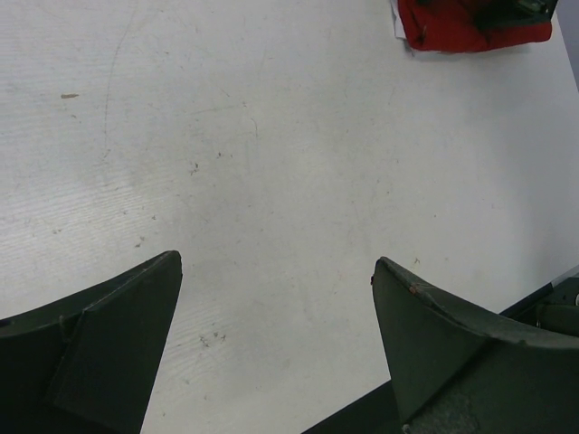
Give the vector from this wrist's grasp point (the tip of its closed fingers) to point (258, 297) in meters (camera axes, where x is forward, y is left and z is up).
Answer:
(0.178, 0.022, -0.053)

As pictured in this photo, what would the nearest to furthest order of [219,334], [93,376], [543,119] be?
[93,376] → [219,334] → [543,119]

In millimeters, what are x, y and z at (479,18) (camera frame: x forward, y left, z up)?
(431, -236, 249)

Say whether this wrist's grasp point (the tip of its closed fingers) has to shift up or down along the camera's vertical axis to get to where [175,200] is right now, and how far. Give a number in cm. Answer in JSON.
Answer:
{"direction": "up", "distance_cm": 3.5}

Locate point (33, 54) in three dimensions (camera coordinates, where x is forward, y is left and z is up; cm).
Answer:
(27.9, 20.1, 13.2)

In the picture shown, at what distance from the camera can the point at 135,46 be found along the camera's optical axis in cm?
30.9

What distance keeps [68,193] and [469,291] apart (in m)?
0.44

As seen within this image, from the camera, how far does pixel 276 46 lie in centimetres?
36.4

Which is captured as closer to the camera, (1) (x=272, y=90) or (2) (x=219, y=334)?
(2) (x=219, y=334)

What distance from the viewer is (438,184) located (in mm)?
428

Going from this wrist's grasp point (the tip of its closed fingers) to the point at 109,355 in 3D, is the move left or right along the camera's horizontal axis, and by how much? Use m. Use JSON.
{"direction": "left", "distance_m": 0.041}

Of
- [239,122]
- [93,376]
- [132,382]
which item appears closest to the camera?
[93,376]

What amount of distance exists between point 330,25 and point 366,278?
28.1cm

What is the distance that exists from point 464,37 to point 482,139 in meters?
0.13

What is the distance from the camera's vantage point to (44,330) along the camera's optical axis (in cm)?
6.9

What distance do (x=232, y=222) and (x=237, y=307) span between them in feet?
0.25

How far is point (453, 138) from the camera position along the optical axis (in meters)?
0.45

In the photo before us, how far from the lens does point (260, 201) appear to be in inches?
13.33

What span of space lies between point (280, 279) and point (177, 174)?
0.13 m

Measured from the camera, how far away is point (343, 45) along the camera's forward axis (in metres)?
0.40

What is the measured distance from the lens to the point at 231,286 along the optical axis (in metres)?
0.32

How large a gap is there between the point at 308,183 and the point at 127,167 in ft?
0.55

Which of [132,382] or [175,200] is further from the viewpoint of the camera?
[175,200]

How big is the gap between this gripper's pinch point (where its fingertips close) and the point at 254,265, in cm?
18.4

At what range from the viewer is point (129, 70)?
0.30 m

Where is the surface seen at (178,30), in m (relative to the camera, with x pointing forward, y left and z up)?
(0.326, 0.101, 0.177)
